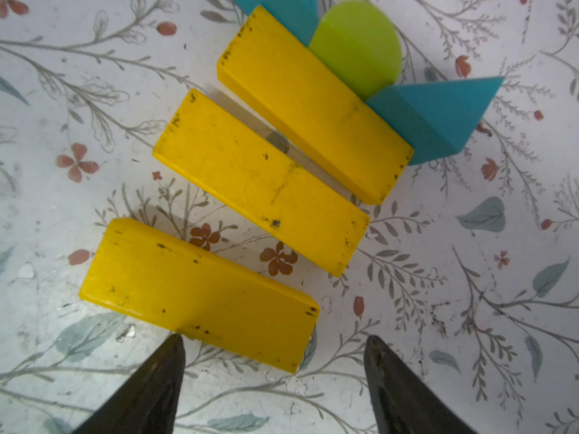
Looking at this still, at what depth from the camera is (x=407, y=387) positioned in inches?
2.83

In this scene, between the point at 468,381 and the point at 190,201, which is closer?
the point at 190,201

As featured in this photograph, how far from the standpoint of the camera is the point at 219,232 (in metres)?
0.11

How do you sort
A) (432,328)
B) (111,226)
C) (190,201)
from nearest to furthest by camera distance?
(111,226)
(190,201)
(432,328)

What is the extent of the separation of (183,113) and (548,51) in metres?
0.21

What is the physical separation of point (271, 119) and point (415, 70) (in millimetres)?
86

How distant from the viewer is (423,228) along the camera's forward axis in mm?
137

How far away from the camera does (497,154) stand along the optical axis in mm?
148

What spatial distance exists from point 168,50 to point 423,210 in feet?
0.47

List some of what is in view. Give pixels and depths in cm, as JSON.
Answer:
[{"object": "yellow block", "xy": [261, 180], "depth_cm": 9.9}, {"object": "teal triangles", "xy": [434, 116], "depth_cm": 10.2}]

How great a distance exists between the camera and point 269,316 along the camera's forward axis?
0.10 meters

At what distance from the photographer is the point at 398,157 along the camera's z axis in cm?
11.5

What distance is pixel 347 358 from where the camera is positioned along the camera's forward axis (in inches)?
5.03

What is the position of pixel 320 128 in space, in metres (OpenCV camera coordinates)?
(0.013, -0.035, 0.105)

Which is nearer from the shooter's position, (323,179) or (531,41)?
(323,179)

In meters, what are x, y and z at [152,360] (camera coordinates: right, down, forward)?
(-0.045, 0.044, 0.077)

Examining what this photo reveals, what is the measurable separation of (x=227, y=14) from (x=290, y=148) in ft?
0.21

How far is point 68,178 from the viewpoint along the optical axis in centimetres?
9.4
